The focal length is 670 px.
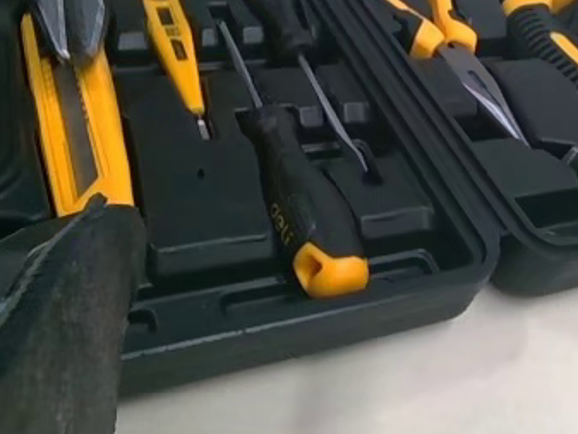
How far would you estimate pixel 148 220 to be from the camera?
0.721 feet

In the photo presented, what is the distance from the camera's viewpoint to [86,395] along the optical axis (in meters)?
0.08

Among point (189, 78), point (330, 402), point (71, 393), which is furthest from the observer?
point (189, 78)

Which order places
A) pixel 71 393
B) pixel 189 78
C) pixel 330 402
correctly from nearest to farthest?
pixel 71 393 < pixel 330 402 < pixel 189 78

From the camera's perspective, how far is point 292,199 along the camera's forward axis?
0.742ft

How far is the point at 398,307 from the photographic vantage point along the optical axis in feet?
0.68

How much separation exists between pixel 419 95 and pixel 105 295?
8.16 inches

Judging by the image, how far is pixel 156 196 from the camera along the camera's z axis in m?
0.23

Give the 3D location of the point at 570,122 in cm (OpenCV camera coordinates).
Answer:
(11.9, -4.0, 27.7)

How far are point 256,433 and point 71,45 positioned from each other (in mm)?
148

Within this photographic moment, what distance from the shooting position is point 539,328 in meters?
0.23

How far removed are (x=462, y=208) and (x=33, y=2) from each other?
170 millimetres

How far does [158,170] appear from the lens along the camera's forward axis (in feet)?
0.77

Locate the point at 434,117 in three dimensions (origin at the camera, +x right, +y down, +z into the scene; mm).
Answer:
(57, -40, 262)

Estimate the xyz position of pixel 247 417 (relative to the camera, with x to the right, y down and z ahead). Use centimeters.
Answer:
(-1.2, 5.7, 20.2)

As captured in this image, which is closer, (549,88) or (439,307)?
(439,307)

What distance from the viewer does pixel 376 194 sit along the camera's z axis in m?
0.24

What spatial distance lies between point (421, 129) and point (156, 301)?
117 millimetres

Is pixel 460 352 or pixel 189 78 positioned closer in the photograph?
pixel 460 352

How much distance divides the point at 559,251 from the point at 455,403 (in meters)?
0.06

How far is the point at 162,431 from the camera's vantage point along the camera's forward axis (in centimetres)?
19.6

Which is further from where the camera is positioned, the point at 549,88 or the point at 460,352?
the point at 549,88
